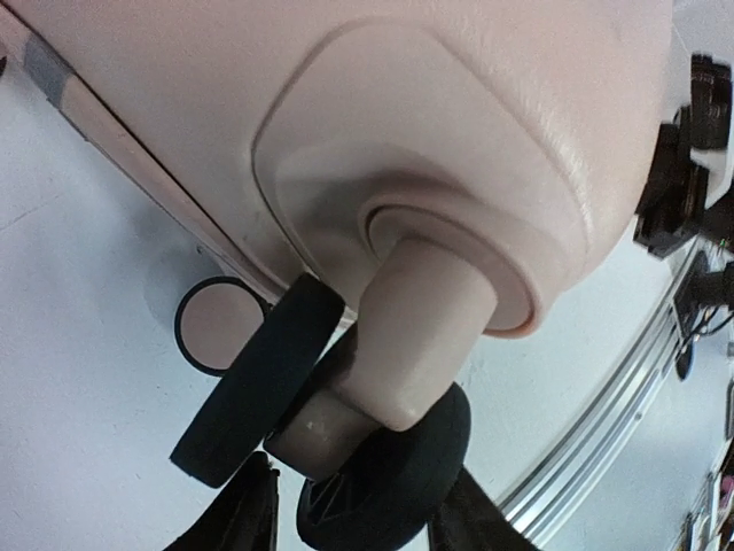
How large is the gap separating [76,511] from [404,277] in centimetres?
29.4

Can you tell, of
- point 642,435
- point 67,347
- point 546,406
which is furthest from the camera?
point 642,435

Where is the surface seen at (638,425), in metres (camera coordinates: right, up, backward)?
(0.372, -0.207, -0.400)

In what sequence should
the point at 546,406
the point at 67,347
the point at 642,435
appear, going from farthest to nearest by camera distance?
the point at 642,435, the point at 546,406, the point at 67,347

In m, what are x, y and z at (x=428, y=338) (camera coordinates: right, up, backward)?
(0.011, -0.011, -0.062)

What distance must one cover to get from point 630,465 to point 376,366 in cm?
55.1

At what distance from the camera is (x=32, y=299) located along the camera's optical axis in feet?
0.649

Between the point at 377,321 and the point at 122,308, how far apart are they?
8.80 inches

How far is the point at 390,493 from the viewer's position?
6.1 cm

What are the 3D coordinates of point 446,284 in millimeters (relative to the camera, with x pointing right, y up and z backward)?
(15, -2, -63)

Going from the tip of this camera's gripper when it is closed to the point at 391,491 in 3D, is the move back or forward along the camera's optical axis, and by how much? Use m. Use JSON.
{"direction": "back", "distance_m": 0.032}

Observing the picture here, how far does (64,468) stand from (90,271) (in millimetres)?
140

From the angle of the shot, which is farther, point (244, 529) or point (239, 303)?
point (239, 303)

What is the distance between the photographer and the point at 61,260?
208 millimetres

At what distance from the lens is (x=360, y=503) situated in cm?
6.4

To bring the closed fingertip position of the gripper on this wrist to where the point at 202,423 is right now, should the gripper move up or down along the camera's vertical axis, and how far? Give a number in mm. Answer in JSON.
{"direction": "up", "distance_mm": 25}

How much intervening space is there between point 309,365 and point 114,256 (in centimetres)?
21.8

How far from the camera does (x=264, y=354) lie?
2.64 inches

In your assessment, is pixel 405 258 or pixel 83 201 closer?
pixel 405 258

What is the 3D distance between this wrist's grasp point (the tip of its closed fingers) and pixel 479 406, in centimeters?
25.7

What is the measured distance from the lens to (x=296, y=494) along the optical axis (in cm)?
25.1

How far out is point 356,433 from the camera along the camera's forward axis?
7.0 cm

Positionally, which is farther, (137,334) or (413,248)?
(137,334)

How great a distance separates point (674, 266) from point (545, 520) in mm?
450

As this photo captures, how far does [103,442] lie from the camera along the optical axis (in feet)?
0.678

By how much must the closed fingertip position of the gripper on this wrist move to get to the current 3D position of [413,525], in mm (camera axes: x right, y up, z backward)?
(11, 6, 32)

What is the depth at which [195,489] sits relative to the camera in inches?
8.88
